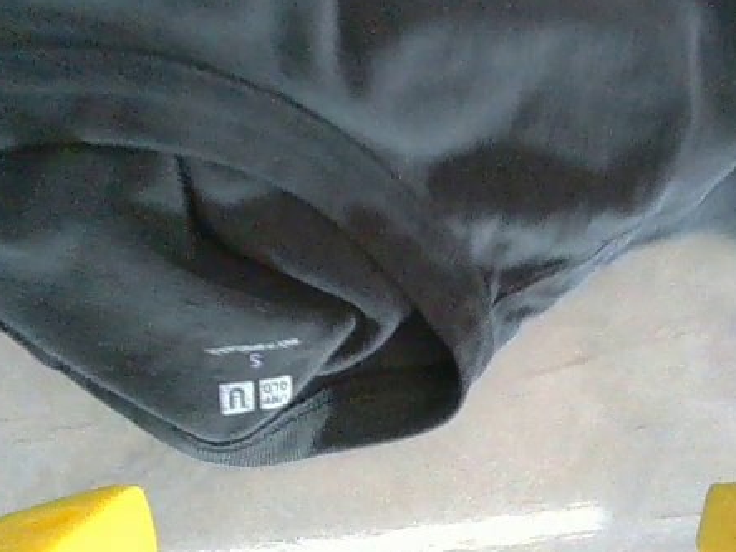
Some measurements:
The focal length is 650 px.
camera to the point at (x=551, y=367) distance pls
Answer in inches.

9.6

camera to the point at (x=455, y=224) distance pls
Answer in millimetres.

218

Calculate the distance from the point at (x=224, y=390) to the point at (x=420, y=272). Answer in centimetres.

7.3

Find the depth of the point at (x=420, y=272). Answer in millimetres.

219

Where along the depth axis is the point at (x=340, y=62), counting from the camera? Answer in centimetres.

18.1

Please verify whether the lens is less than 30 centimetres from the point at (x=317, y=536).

yep

